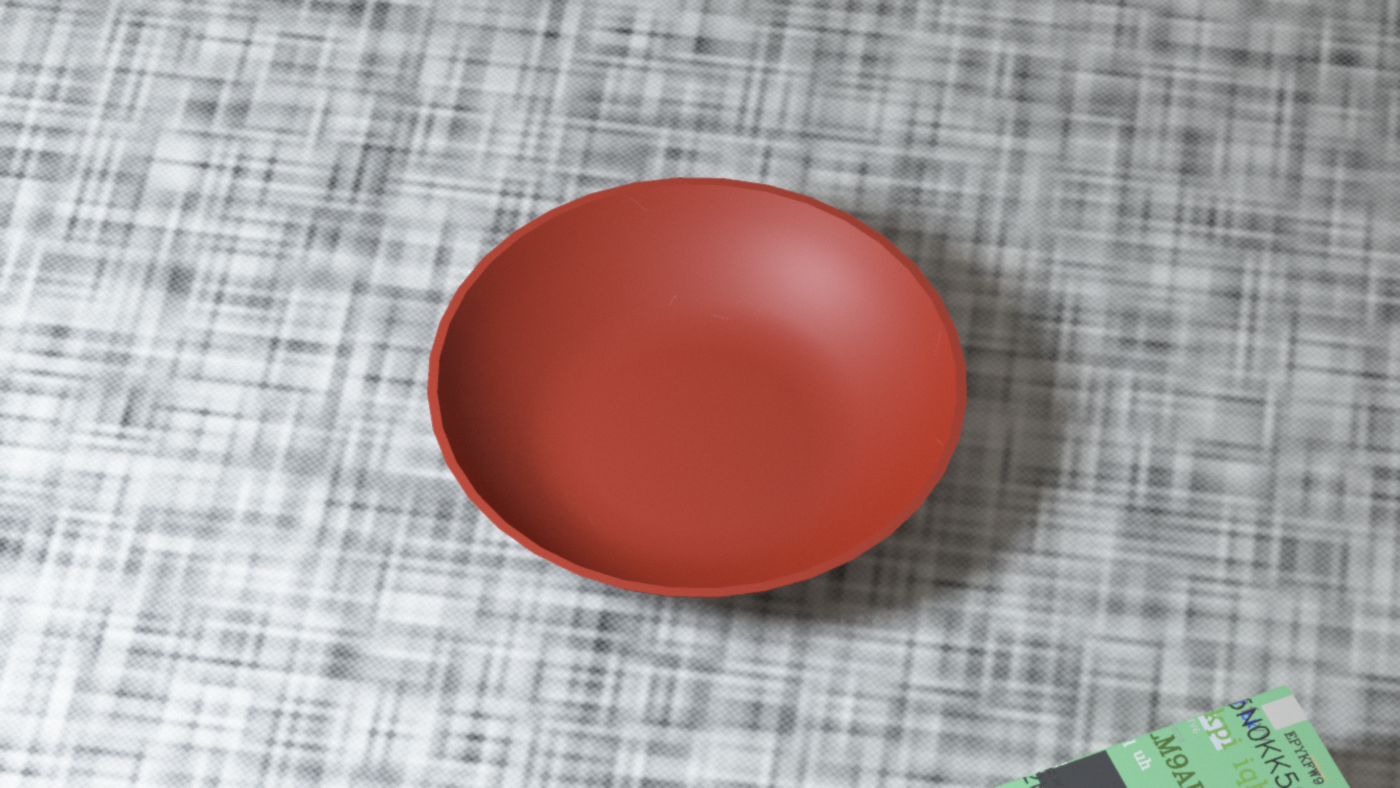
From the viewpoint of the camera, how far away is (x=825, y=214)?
143.4cm

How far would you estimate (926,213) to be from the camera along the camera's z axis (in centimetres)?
147.6

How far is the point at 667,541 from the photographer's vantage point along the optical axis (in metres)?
1.390

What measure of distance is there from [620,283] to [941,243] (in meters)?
0.104

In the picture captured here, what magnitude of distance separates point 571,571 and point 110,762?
0.142 m

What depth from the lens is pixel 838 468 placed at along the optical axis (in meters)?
1.407

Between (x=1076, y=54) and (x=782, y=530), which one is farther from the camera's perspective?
(x=1076, y=54)

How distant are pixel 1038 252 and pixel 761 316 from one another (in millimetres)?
92

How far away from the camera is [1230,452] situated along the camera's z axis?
1.417m

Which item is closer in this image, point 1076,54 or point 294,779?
point 294,779

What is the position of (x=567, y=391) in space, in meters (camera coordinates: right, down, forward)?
(-0.040, -0.001, 1.425)

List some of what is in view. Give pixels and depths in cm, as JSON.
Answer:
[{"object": "bowl", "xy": [696, 387], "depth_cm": 142.6}]

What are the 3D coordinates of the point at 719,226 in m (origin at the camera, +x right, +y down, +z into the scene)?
(0.006, -0.051, 1.443)

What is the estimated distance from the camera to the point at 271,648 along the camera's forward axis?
4.493 ft

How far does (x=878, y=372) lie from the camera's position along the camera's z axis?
4.659ft

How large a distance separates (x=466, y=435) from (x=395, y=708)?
8.7 cm

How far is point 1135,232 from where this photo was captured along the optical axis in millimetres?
1472
